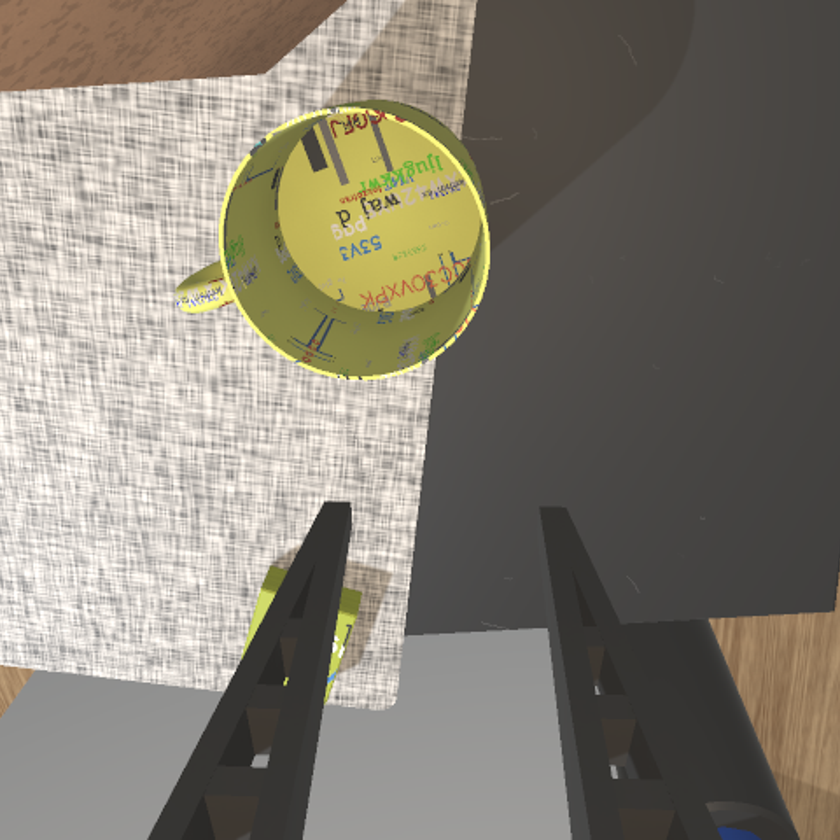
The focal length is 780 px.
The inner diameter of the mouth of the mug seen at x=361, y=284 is 81 millimetres.
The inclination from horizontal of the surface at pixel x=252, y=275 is 90 degrees.
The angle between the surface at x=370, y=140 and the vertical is 90 degrees.
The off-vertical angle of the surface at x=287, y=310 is 1 degree.
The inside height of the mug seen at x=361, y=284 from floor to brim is 69 millimetres.
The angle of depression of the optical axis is 65 degrees.
